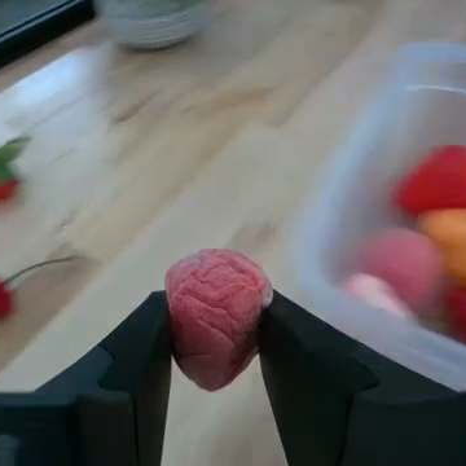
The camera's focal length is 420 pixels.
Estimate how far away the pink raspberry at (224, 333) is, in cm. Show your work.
Physical span: about 3.0 cm
Opposite edges: (213, 250), (231, 381)
Apparent span = sqrt((231 - 213)^2 + (381 - 250)^2) = 132 px
Depth = focal length * physical span / apparent span = 420 * 3.0 / 132 = 9.5 cm
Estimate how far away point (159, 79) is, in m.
0.336
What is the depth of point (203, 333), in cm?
8.9
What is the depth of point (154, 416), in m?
0.073
